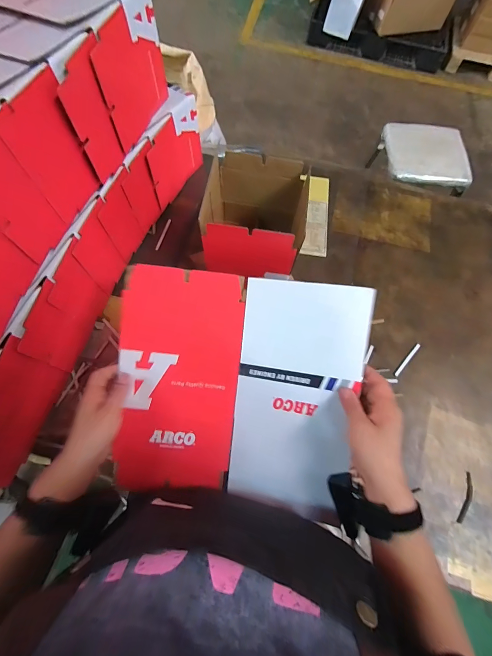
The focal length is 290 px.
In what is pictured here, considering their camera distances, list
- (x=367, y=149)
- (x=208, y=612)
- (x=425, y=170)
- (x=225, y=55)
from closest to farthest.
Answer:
1. (x=208, y=612)
2. (x=425, y=170)
3. (x=367, y=149)
4. (x=225, y=55)

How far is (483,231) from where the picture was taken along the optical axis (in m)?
0.746

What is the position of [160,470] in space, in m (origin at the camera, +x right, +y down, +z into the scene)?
(-0.130, 0.215, 0.445)

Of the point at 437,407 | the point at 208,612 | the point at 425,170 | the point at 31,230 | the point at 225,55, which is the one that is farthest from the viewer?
the point at 225,55

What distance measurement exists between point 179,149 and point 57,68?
13.00 inches

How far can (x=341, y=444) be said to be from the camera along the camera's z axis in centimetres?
39.4

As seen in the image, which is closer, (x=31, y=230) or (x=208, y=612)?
(x=208, y=612)

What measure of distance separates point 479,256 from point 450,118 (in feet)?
6.143

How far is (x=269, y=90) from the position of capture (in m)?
1.953

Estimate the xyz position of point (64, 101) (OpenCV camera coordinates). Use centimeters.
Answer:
(-24.8, -31.0, 40.2)

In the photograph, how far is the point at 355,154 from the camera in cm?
178.3

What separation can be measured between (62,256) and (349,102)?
225.6cm

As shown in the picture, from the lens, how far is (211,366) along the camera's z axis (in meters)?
0.432

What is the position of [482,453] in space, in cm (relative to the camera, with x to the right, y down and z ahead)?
(45.2, 24.1, 56.1)

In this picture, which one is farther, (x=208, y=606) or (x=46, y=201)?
(x=46, y=201)

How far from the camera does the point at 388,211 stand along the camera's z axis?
76.8cm

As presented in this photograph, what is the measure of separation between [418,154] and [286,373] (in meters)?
1.097

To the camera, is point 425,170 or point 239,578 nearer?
point 239,578

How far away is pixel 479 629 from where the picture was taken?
1.115m

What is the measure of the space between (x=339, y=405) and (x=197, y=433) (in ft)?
0.693

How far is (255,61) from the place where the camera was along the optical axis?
2.040 metres

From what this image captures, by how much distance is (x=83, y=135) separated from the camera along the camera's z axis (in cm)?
44.9

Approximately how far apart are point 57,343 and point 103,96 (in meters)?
0.410
